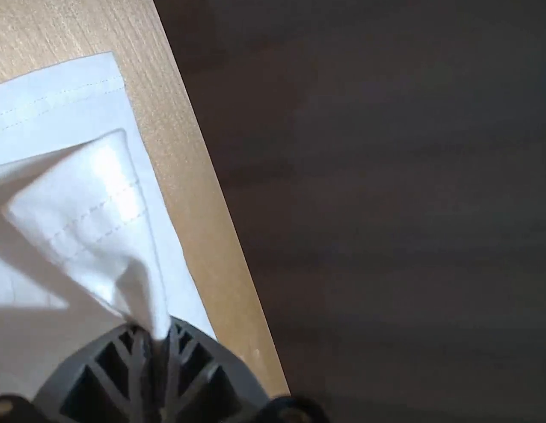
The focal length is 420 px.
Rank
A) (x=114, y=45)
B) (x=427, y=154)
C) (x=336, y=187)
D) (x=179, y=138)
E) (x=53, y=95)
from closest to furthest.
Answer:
(x=53, y=95), (x=114, y=45), (x=179, y=138), (x=427, y=154), (x=336, y=187)

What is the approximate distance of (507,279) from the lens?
2.548ft

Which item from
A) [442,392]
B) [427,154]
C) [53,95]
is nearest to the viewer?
[53,95]

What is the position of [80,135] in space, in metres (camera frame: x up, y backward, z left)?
(0.039, -0.196, 0.095)

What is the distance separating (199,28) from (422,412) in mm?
989

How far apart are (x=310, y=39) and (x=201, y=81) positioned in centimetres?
25.4

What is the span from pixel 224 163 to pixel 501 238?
1.818 feet

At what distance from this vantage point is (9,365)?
0.521 feet

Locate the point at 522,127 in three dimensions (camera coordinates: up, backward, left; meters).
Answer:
(0.125, -0.663, -0.381)

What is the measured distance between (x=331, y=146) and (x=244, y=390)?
29.94 inches

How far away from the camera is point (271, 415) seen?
78 mm

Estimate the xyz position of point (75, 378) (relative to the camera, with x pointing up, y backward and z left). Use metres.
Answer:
(-0.038, -0.085, 0.042)

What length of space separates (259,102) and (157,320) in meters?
0.765

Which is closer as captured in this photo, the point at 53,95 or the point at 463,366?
the point at 53,95

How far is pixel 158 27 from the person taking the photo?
26.3 centimetres

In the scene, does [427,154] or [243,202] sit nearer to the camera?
[427,154]

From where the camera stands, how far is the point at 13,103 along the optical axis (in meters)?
0.167

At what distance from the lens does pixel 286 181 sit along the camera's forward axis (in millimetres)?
904

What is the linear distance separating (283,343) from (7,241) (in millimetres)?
1040

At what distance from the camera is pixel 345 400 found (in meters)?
1.112

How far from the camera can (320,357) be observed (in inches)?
42.76

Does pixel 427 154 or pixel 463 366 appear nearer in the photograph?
pixel 427 154

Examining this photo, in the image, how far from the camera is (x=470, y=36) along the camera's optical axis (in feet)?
2.101
